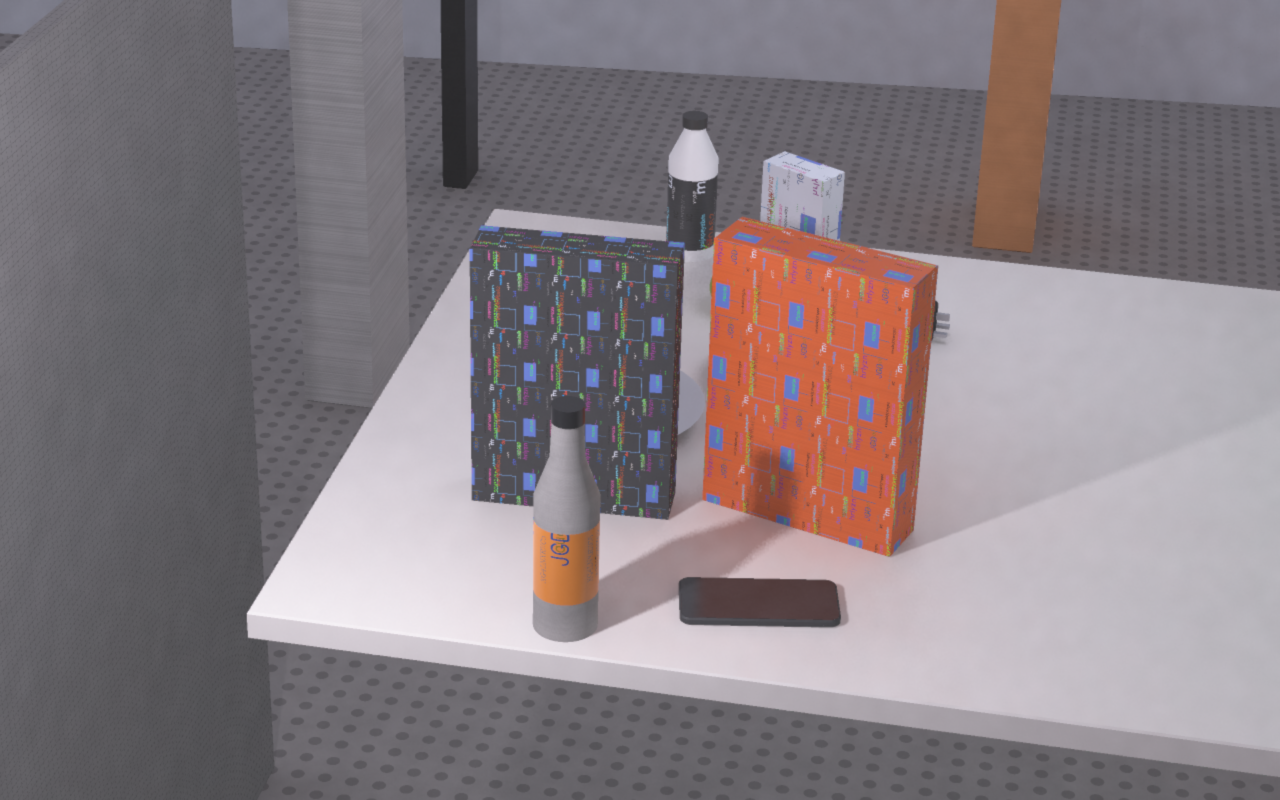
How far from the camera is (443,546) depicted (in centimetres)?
236.9

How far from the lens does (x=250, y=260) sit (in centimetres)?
507.7

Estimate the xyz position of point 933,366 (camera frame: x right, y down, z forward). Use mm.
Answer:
(326, -37, 2725)

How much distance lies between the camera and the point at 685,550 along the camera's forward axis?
2374 mm

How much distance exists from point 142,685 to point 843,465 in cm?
106.0

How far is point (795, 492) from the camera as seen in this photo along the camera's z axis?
2396 mm

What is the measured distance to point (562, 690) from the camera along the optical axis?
376.6 cm

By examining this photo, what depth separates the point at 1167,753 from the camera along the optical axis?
7.017 ft

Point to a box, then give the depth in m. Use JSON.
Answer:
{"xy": [582, 347], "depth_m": 2.345}

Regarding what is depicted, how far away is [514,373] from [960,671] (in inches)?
20.36

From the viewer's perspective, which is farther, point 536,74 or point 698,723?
point 536,74

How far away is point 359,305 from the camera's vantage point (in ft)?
14.542

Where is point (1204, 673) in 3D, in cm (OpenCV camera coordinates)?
(51.0, 24.7, 221.4)

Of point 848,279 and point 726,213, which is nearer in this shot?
point 848,279

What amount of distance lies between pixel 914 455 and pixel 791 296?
0.662 feet

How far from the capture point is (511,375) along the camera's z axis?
7.778 feet

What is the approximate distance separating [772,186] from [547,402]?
0.540 m

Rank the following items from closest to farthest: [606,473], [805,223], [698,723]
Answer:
[606,473], [805,223], [698,723]
